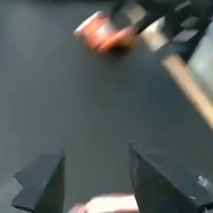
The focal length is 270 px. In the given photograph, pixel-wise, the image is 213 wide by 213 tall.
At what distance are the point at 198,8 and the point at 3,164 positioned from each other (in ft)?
1.072

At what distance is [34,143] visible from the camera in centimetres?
30.0

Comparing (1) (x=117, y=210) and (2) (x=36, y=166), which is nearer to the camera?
(2) (x=36, y=166)

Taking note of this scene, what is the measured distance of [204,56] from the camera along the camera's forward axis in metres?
2.442

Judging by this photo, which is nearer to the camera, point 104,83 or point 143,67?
point 104,83

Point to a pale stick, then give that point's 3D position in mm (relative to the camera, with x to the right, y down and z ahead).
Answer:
[104,205], at (-3, 96, 265)

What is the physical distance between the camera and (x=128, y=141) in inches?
13.52

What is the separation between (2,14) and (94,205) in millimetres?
394

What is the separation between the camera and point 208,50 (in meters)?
2.527

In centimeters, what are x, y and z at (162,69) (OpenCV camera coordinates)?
(9.5, -6.3, 48.8)

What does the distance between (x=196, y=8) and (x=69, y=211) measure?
0.315m

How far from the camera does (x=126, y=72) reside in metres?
0.453

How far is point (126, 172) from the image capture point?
1.012ft

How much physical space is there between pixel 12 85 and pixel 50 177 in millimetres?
312

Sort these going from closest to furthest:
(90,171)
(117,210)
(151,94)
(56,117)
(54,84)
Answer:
1. (117,210)
2. (90,171)
3. (56,117)
4. (54,84)
5. (151,94)

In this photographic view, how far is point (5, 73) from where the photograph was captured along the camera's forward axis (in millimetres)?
372

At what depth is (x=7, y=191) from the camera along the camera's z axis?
2.51 inches

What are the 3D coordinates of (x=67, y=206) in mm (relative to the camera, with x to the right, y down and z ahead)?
(-37, 97, 259)
